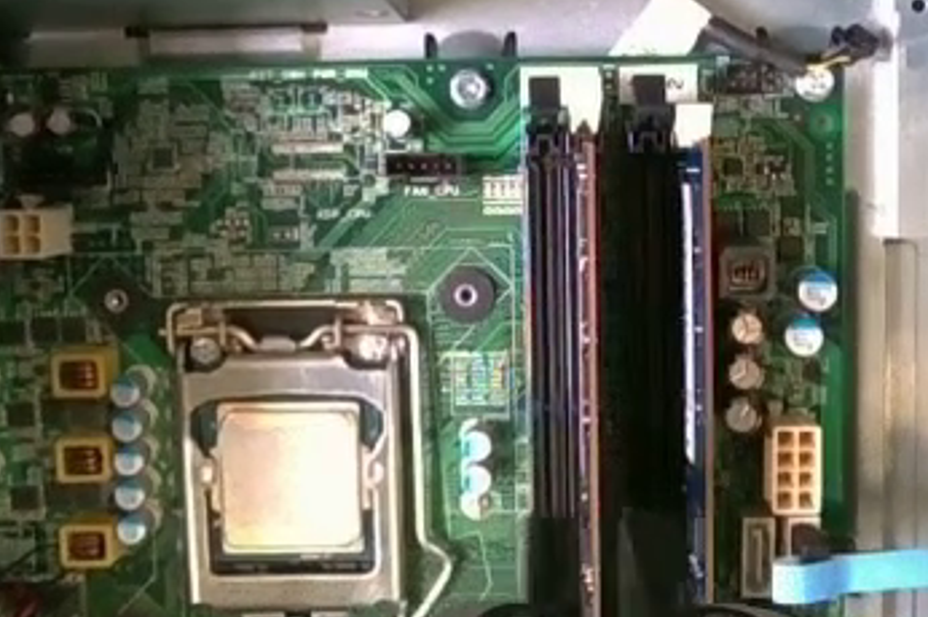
When passing the white connector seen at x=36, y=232 over to the CPU socket, does the object travel leftward in the photo?
no

To move the square silver processor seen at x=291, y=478 closer to the middle of the picture, which way would it have to go, right or left?
right

Swinging the camera left or right: which one points it more at the motherboard seen at x=213, y=363?
left

Sorting the square silver processor and the white connector by pixel row counted from the top, largest first, which ends up first in the list: the square silver processor or the white connector?
the square silver processor

If the white connector and the CPU socket traded places in a tray, with the white connector moving to where the CPU socket is, which way in the image would the white connector move, left or right?
right

